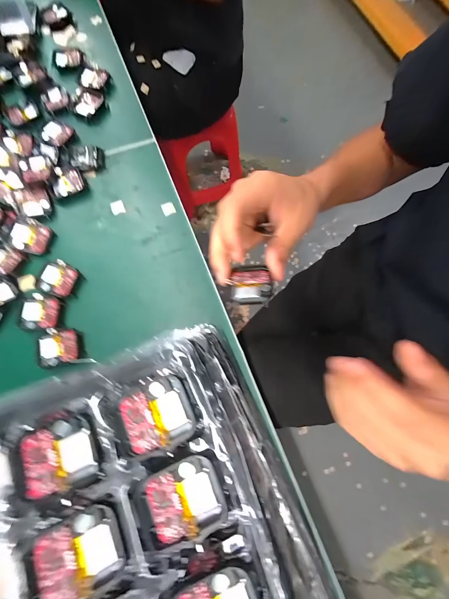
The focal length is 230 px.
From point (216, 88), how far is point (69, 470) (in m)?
0.867

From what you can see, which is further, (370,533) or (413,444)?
(370,533)

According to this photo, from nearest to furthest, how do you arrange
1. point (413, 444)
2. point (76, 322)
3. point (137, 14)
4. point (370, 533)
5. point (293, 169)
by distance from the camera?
point (413, 444) → point (76, 322) → point (137, 14) → point (370, 533) → point (293, 169)

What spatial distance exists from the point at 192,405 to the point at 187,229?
0.723 feet

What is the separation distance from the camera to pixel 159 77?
22.42 inches

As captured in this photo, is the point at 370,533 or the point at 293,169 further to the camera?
the point at 293,169

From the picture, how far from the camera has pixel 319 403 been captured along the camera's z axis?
32.7 centimetres

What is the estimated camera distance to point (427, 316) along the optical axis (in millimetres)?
316

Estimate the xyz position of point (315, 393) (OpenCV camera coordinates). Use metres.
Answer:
(0.134, 0.137, 0.332)

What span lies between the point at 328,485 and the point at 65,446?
102.0 centimetres

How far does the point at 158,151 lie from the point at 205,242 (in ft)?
2.450

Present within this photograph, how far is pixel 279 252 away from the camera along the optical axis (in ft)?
0.646

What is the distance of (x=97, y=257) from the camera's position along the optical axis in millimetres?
286

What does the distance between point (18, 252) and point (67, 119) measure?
20.3 centimetres

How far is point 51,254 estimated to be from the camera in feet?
0.935

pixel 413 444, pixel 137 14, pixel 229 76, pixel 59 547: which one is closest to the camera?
pixel 59 547

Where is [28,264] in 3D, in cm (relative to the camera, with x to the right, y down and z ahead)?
(-23.0, -4.1, 28.0)

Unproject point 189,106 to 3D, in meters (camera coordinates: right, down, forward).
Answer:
(-0.093, -0.516, 0.636)

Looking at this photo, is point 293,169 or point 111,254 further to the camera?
point 293,169

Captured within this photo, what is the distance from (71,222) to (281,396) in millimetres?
365

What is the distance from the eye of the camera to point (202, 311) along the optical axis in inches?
10.82

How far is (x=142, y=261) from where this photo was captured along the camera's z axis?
29.0cm

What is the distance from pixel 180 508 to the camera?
124mm
